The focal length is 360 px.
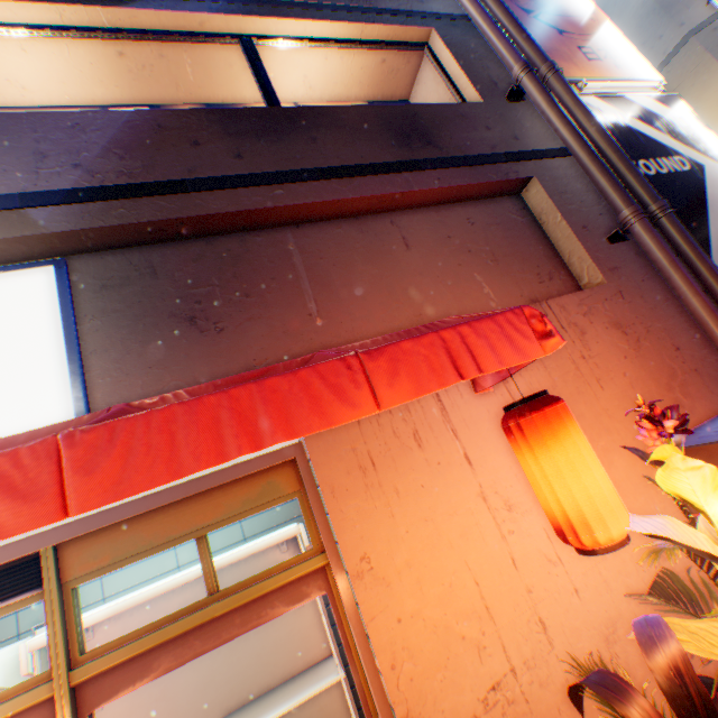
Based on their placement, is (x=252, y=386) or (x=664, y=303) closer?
(x=252, y=386)

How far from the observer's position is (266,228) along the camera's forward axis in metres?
3.61

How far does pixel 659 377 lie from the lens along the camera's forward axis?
12.0ft

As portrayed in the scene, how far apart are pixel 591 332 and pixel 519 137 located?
2914 mm

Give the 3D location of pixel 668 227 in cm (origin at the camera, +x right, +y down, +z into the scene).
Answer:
(363, -155, 421)

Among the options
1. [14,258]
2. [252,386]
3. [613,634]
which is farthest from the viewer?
[14,258]

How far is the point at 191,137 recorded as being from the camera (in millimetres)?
3492

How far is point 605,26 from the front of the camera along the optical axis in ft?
21.2

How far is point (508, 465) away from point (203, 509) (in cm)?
232

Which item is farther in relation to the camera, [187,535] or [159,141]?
[159,141]

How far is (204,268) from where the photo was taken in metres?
3.29

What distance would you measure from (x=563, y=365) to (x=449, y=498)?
70.3 inches

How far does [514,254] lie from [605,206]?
1513 millimetres

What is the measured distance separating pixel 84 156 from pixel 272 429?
325 centimetres

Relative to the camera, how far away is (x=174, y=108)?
196 inches

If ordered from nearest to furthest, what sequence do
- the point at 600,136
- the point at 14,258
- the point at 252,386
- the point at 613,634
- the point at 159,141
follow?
the point at 252,386 < the point at 613,634 < the point at 14,258 < the point at 159,141 < the point at 600,136

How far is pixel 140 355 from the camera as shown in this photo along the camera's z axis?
2861mm

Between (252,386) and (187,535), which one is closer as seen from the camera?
(252,386)

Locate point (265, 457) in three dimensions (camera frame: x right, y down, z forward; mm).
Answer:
(-683, 716, 2617)

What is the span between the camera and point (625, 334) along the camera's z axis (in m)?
3.79

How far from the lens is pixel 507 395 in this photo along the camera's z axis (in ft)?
10.4

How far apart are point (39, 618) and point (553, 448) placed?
4.75 m

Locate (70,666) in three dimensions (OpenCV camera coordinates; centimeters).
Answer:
(-160, 171, 199)
